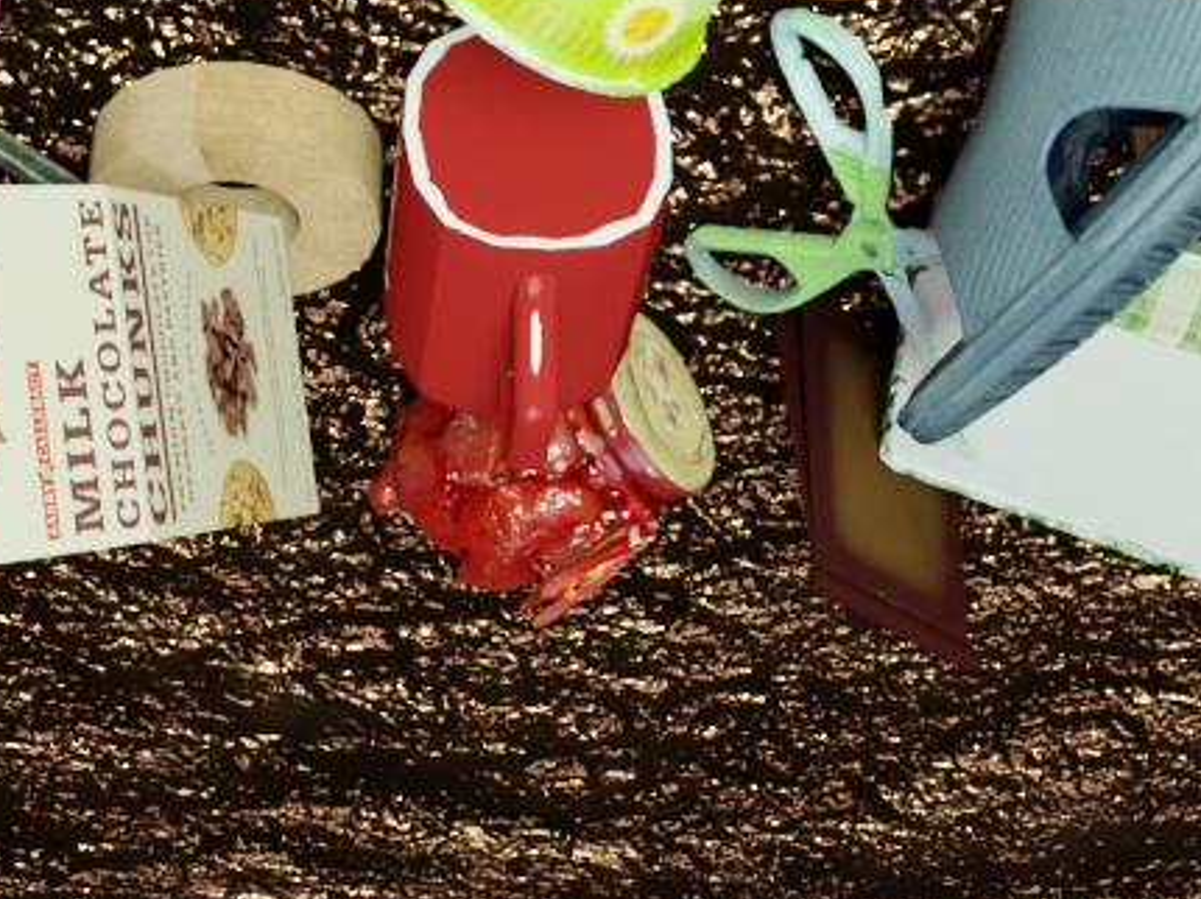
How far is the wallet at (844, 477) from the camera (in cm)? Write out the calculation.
Endpoints: (780, 317), (976, 668)
Physical span ≈ 14.0 cm
Span in pixels = √((976 - 780)² + (668 - 317)²) = 402 px
Focal length ≈ 2560 px
Depth = focal length · physical span / span in pixels = 2560 · 14.0 / 402 = 89.2 cm
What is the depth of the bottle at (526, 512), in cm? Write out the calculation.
Endpoints: (657, 325), (435, 547)
Physical span ≈ 11.1 cm
Span in pixels = √((657 - 435)² + (547 - 325)²) = 314 px
Depth = focal length · physical span / span in pixels = 2560 · 11.1 / 314 = 90.5 cm
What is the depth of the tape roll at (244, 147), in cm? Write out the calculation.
Endpoints: (112, 98), (378, 243)
Physical span ≈ 9.7 cm
Span in pixels = √((378 - 112)² + (243 - 98)²) = 303 px
Depth = focal length · physical span / span in pixels = 2560 · 9.7 / 303 = 82.0 cm
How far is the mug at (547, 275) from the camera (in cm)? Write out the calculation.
Endpoints: (511, 57), (511, 468)
Physical span ≈ 12.5 cm
Span in pixels = 468 - 57 = 411 px
Depth = focal length · physical span / span in pixels = 2560 · 12.5 / 411 = 77.9 cm
